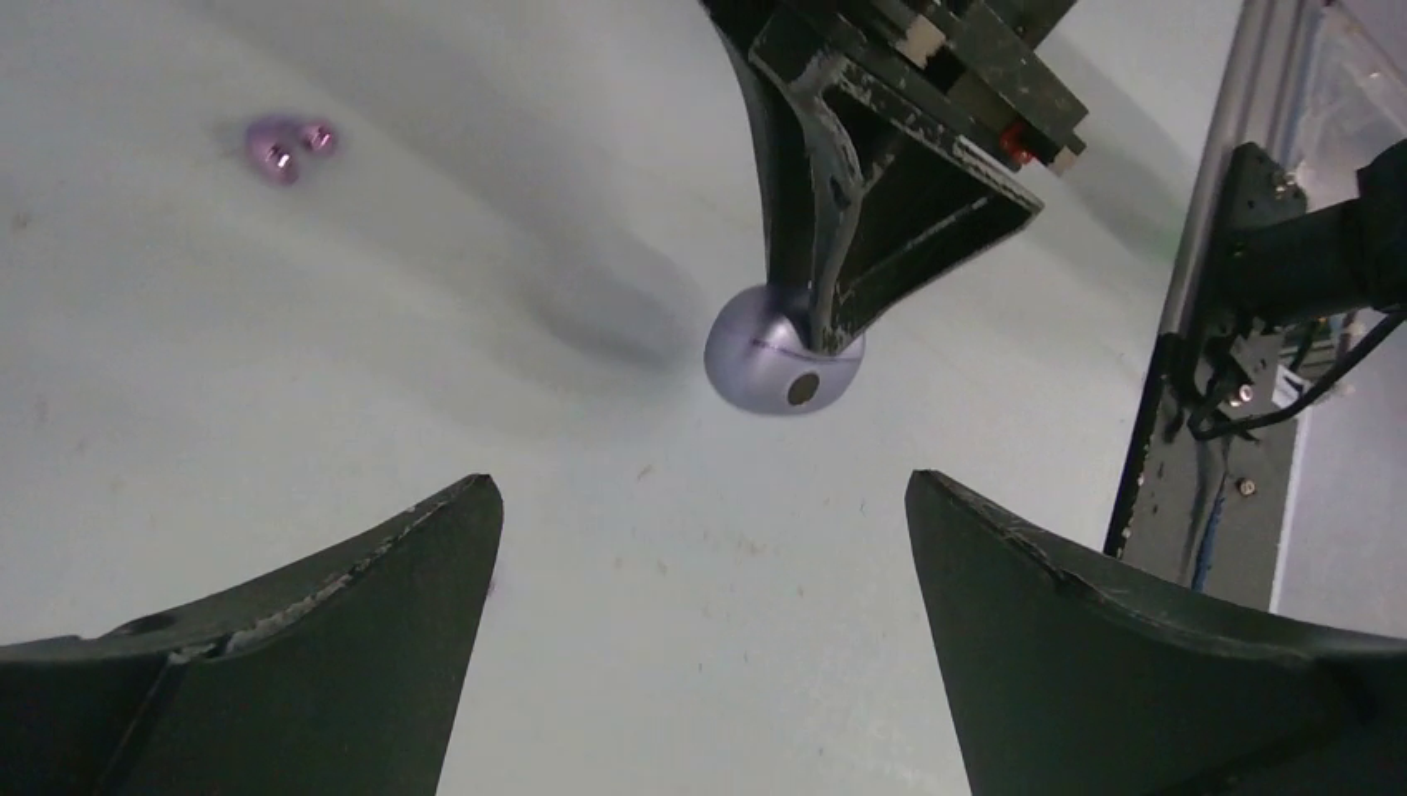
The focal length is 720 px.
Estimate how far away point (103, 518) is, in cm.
21.3
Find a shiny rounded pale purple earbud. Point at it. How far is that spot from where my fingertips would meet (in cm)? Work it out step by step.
Where the fingertips would meet: at (700, 490), depth ≈ 14.9 cm
Shiny rounded pale purple earbud: at (281, 133), depth ≈ 25.0 cm
Forward = object depth − fingertip depth = 25.0 − 14.9 = 10.1 cm
Right of the fingertips ≈ -14.9 cm
Down from the fingertips ≈ -11.3 cm
Total distance = √(forward² + right² + down²) = √(10.1² + (-14.9)² + (-11.3)²) = 21.3 cm
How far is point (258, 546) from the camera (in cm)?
22.8
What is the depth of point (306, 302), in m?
0.245
